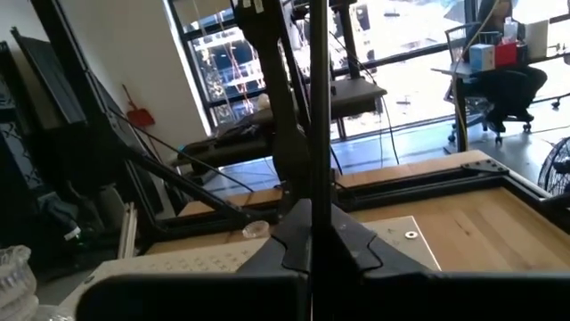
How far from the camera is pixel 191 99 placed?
3411 mm

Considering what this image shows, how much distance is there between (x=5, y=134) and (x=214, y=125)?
10.158ft

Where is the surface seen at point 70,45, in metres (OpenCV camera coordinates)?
(-0.395, -0.207, 0.513)

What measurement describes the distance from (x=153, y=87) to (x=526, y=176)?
3693 millimetres

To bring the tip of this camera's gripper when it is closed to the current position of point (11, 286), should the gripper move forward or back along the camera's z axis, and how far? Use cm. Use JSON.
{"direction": "forward", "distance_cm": 4.0}

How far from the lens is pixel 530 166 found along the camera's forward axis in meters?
2.169

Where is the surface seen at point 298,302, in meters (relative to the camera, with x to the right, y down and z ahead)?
(0.001, 0.017, 0.035)

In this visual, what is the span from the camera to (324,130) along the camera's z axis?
87 millimetres

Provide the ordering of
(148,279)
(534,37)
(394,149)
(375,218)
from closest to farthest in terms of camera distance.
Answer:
(148,279) < (375,218) < (534,37) < (394,149)

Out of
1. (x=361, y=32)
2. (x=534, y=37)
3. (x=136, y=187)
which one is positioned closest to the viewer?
(x=136, y=187)

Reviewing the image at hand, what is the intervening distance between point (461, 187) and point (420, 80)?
10.645 ft

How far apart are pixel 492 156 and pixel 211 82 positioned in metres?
3.029

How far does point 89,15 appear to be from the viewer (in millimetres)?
3130

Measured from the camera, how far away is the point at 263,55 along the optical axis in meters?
0.494

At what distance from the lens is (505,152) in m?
2.455

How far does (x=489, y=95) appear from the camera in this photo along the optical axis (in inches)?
95.55

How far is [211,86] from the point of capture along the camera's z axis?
3517mm

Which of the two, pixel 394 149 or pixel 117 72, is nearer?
pixel 394 149

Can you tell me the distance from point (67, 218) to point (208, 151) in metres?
0.472

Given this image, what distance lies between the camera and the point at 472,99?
2.643 metres

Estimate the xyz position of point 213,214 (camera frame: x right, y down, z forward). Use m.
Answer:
(-0.181, 0.127, 0.678)

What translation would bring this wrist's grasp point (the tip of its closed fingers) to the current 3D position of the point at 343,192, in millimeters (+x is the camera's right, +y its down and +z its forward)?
(103, 50, 515)

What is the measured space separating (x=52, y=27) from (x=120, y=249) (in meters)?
0.427

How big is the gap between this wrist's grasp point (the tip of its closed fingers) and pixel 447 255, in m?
0.383

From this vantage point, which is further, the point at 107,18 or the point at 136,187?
the point at 107,18

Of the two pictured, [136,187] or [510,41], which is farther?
[510,41]

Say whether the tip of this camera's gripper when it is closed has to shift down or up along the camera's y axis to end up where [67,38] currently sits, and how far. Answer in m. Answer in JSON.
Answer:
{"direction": "up", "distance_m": 0.235}
